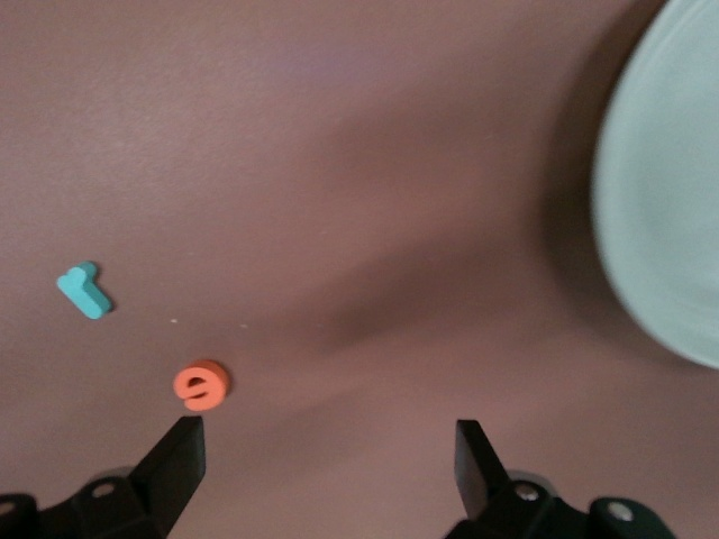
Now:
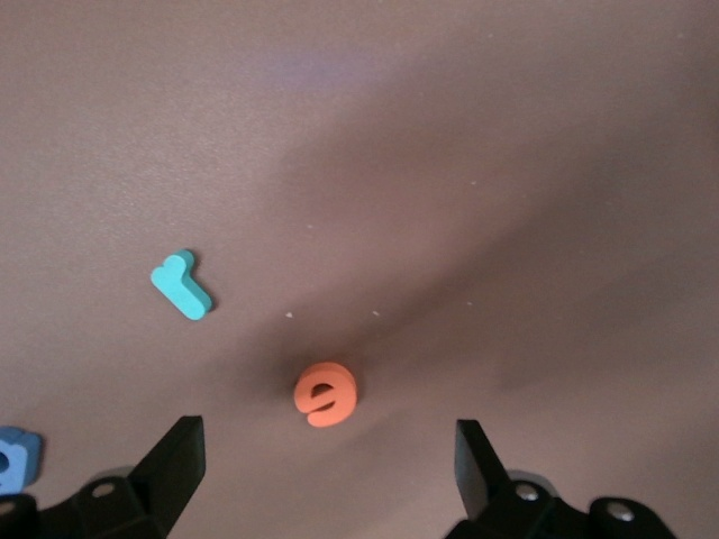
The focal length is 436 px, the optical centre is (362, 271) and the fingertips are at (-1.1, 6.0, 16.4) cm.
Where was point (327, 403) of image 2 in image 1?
[201, 393]
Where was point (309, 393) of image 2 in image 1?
[186, 384]
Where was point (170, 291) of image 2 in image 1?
[72, 295]
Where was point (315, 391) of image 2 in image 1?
[191, 382]
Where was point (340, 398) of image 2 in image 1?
[212, 389]
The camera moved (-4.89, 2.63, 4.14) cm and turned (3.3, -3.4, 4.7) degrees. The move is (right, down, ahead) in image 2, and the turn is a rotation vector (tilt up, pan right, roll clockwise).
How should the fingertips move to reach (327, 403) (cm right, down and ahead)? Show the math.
Match in image 1: (201, 393)
Lens distortion: small
With the camera's turn undone = (201, 393) rotated by (-3.3, 3.4, -4.7) degrees = (239, 430)
Disparity in x = 239 − 327 = -88 px
Pixels from centre = 239 − 362 = -123 px
Depth = (focal length × move right − pixels from centre × move ahead) / disparity = (436 × (-4.89) − (-123) × 4.14) / (-88) = (-2132.04 − (-509.22)) / (-88) = -1622.82 / (-88) = 18.4 cm
Right of the camera = (x − centre x) × depth / focal length = (327 − 362) × 18.4 / 436 = -1.5 cm
Down from the camera = (y − centre y) × depth / focal length = (403 − 271) × 18.4 / 436 = 5.6 cm
Offset = (right, down, depth) − fingertips = (-1.5, 5.6, 18.4) − (-1.1, 6.0, 16.4) = (-0.4, -0.4, 2.0) cm
Is that point where the fingertips would close? no
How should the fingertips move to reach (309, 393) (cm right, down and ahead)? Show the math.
Match in image 1: (186, 384)
Lens distortion: small
With the camera's turn undone = (186, 384) rotated by (-3.3, 3.4, -4.7) degrees = (223, 422)
Disparity in x = 223 − 309 = -86 px
Pixels from centre = 223 − 362 = -139 px
Depth = (focal length × move right − pixels from centre × move ahead) / disparity = (436 × (-4.89) − (-139) × 4.14) / (-86) = (-2132.04 − (-575.46)) / (-86) = -1556.58 / (-86) = 18.1 cm
Right of the camera = (x − centre x) × depth / focal length = (309 − 362) × 18.1 / 436 = -2.2 cm
Down from the camera = (y − centre y) × depth / focal length = (393 − 271) × 18.1 / 436 = 5.1 cm
Offset = (right, down, depth) − fingertips = (-2.2, 5.1, 18.1) − (-1.1, 6.0, 16.4) = (-1.1, -0.9, 1.7) cm
Is that point where the fingertips would close? no
